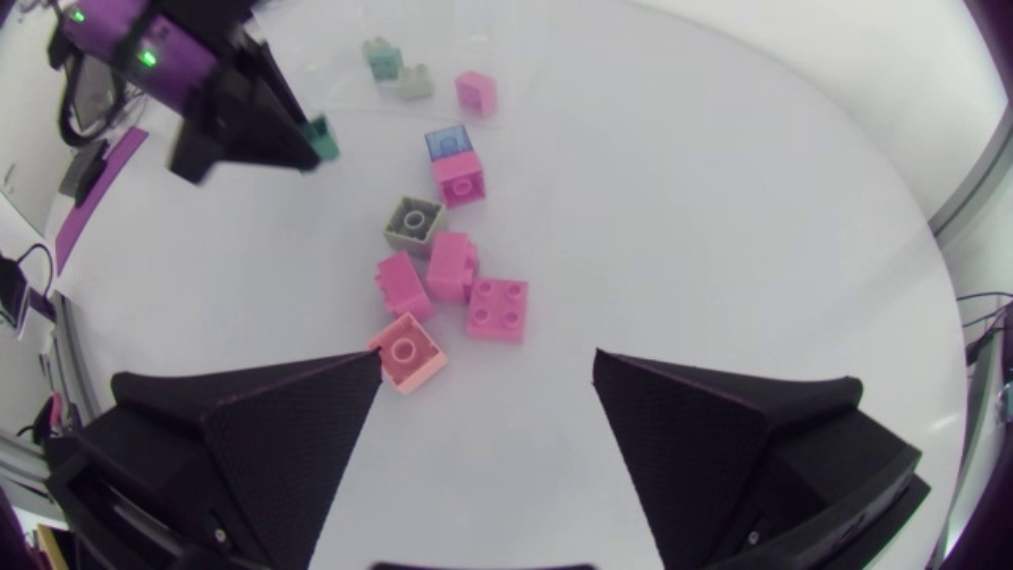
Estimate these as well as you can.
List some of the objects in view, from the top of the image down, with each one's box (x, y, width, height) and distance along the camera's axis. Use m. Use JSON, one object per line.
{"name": "gray-green toy block", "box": [361, 36, 43, 45], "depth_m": 0.325}
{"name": "gray-green toy block", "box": [397, 63, 37, 37], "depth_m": 0.305}
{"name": "light pink toy block", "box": [454, 71, 43, 46], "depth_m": 0.279}
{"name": "translucent blue toy block", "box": [426, 125, 47, 37], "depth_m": 0.258}
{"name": "light pink toy block", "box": [432, 150, 54, 57], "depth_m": 0.233}
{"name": "gray-green toy block", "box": [385, 196, 63, 62], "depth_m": 0.231}
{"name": "light pink toy block", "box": [426, 231, 52, 73], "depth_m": 0.196}
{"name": "light pink toy block", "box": [375, 252, 59, 69], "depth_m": 0.190}
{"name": "pink toy block", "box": [465, 279, 64, 65], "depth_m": 0.195}
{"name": "pink toy block", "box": [367, 314, 81, 80], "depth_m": 0.182}

